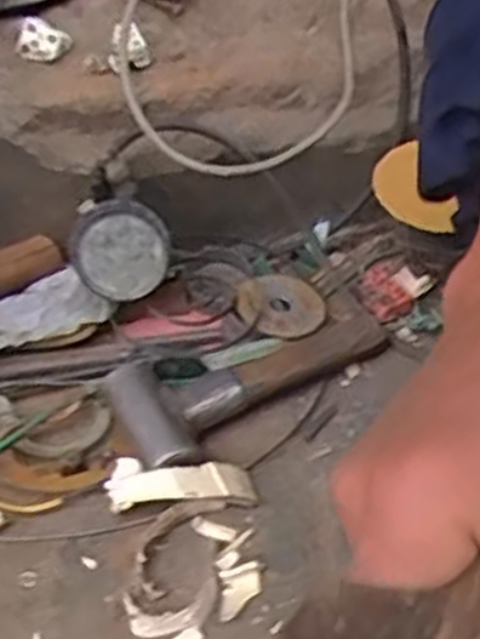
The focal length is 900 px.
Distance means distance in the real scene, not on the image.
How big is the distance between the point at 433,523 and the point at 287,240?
0.569 m

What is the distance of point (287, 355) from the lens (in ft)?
2.140

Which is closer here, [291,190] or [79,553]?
[79,553]

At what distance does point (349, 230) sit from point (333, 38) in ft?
0.483

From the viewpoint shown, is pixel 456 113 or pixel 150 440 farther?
pixel 150 440

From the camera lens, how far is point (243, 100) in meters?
0.694

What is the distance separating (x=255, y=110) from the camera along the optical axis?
69.5 centimetres

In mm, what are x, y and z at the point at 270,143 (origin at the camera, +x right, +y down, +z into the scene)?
(25, -131, 700)

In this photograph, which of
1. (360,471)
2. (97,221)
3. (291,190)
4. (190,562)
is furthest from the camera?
(291,190)

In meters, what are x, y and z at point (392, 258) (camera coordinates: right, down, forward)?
(0.127, -0.050, 0.753)

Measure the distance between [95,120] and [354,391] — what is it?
280mm

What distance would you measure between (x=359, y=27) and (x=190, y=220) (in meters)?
0.196

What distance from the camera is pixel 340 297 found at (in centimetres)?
72.3

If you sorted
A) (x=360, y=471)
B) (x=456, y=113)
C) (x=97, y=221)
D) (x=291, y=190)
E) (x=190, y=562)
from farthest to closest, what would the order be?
(x=291, y=190), (x=97, y=221), (x=190, y=562), (x=456, y=113), (x=360, y=471)

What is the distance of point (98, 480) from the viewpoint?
0.623 metres

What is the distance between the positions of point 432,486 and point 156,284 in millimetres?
490

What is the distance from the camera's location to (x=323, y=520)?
0.584 m

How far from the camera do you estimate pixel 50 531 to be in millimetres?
598

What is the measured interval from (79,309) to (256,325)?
13.5cm

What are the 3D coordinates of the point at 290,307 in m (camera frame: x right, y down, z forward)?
(0.039, -0.009, 0.701)

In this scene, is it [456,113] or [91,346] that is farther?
[91,346]

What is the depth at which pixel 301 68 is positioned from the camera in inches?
27.61

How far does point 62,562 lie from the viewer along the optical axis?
0.586m
